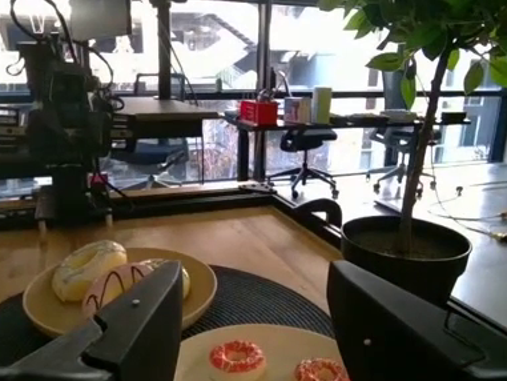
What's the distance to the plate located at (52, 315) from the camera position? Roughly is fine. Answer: 43 cm
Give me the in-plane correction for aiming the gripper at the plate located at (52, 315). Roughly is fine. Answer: 18 cm to the left and 20 cm down
